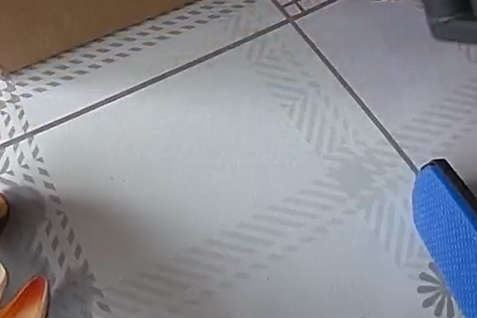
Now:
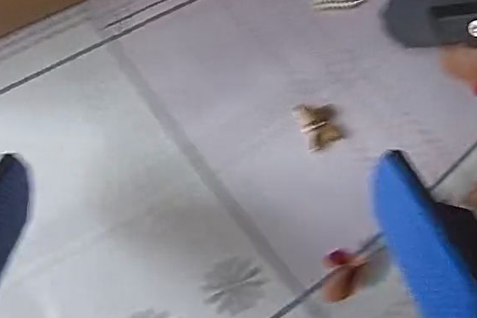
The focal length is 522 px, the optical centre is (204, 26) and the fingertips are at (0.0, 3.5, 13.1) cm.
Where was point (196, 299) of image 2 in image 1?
[412, 303]
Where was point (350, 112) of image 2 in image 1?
out of view
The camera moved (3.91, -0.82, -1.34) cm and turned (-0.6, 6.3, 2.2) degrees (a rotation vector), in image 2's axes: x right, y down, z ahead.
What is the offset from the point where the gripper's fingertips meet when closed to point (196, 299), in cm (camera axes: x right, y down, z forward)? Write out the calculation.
In image 1: (412, 303)
Lens distortion: too large to triangulate
Depth ≈ 11.7 cm
Right of the camera ≈ -0.2 cm
Down from the camera ≈ 6.8 cm
From the fingertips = (right, down, depth) - fingertips = (-0.2, 6.8, 11.7) - (0.0, 3.5, 13.1) = (-0.2, 3.3, -1.4) cm
If I closed now, would that point be between the fingertips? no
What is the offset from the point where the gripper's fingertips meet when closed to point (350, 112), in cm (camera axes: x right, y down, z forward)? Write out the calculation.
In image 1: out of view, so can't triangulate
Depth ≈ 15.4 cm
Right of the camera ≈ 4.5 cm
Down from the camera ≈ 2.6 cm
From the fingertips = (right, down, depth) - fingertips = (4.5, 2.6, 15.4) - (0.0, 3.5, 13.1) = (4.5, -0.9, 2.3) cm
If I closed now, would that point be between the fingertips? no
